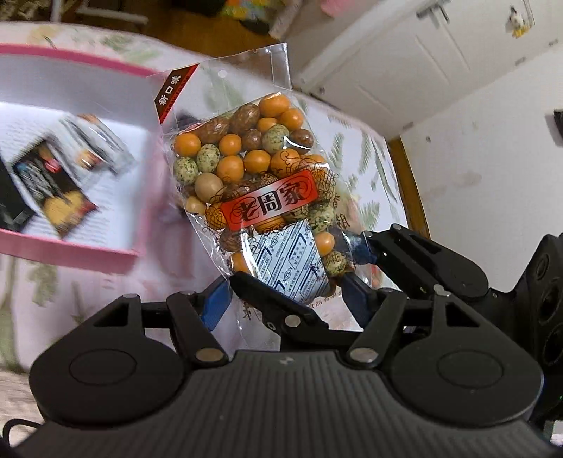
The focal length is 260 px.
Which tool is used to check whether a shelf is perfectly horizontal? A spirit level
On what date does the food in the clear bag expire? Can't tell from the photo
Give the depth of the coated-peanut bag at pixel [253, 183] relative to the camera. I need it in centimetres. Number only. 14.1
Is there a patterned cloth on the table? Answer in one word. Yes
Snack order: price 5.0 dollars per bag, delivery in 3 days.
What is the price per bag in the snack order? 5.0 dollars
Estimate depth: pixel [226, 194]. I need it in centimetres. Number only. 14.0
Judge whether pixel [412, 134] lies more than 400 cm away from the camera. nope
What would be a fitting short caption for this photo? Robot gripper holding a snack bag
